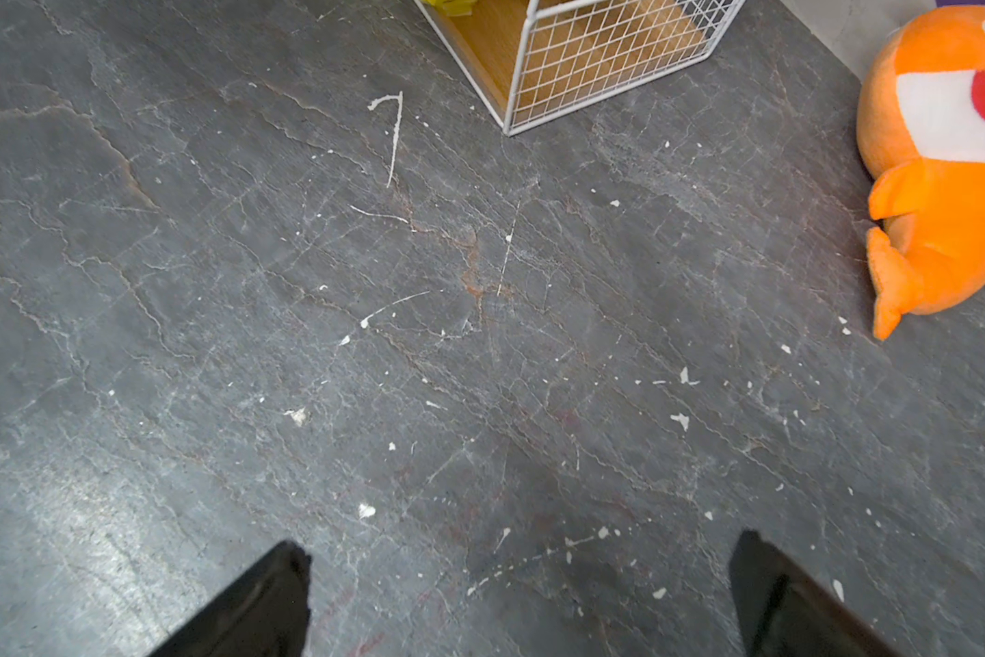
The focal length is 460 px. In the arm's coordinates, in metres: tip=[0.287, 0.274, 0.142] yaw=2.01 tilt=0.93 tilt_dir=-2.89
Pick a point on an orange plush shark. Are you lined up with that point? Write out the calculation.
Orange plush shark: at (955, 102)
Spot straight below the gripper: (468, 546)
Error right in the picture ≈ 0.284 m
Error up in the picture ≈ 0.236 m
Picture right, in the arm's axes = (cos(yaw), sin(yaw)) = (cos(2.01), sin(2.01)) = (-0.425, 0.905)
Picture up, in the arm's axes = (-sin(yaw), cos(yaw)) = (-0.905, -0.425)
Move = error right · picture right + error up · picture up = 0.284 · (-0.425, 0.905) + 0.236 · (-0.905, -0.425) = (-0.334, 0.157) m
New position = tip + move = (0.287, 0.274) + (-0.334, 0.157) = (-0.047, 0.431) m
Distance to move = √((-0.334)² + 0.157²) = 0.369 m
Lined up (within 0.02 m)? 0.369 ≥ 0.02, so no
